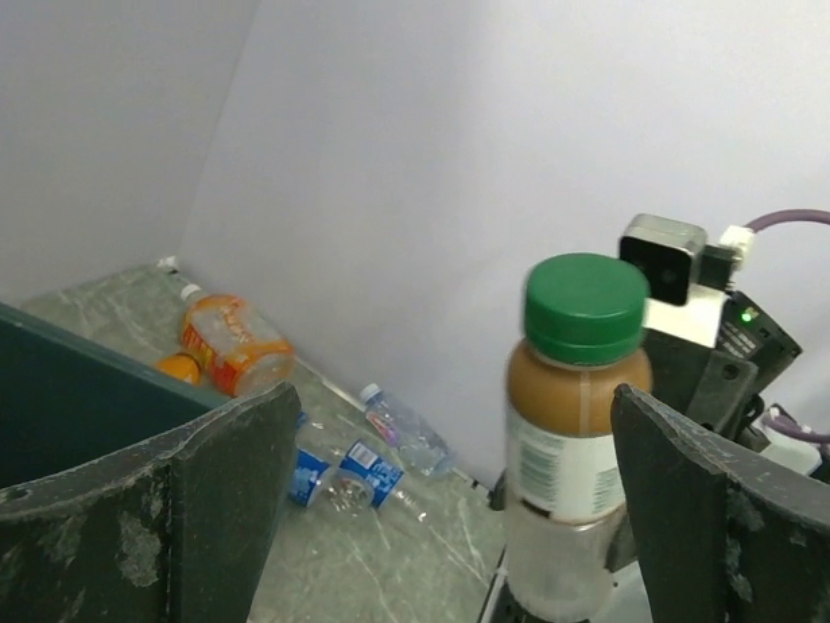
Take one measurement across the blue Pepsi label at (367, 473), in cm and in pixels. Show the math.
True size ≈ 7.3 cm
Opposite edges: (344, 458), (391, 490)
Apparent size = sqrt((391 - 344)^2 + (490 - 458)^2) = 57 px
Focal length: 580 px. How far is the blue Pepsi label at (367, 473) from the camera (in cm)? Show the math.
Depth = focal length * true size / apparent size = 580 * 7.3 / 57 = 74.3 cm
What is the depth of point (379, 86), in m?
0.79
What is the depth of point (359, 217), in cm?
86.2
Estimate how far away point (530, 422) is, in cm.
20.3
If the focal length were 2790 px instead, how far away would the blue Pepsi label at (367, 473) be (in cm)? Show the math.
Depth = focal length * true size / apparent size = 2790 * 7.3 / 57 = 357.3 cm
